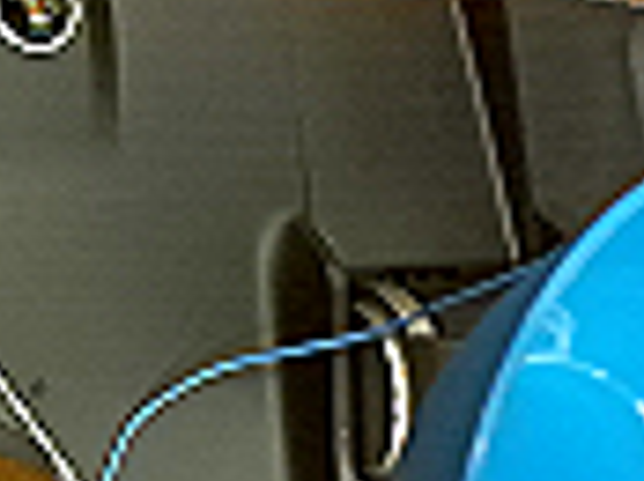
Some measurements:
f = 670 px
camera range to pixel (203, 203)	0.430 metres
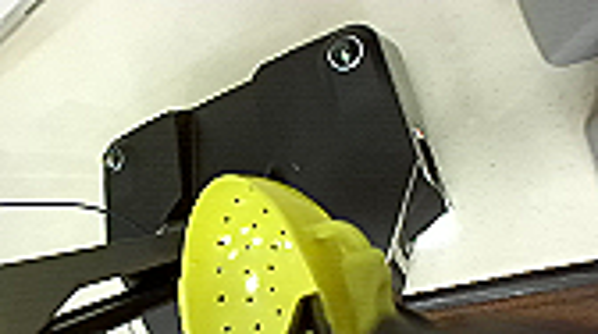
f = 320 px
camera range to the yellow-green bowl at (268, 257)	0.193 metres
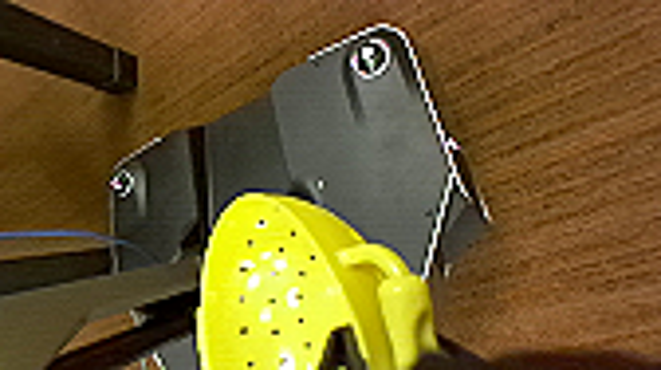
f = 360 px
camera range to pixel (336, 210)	0.486 metres
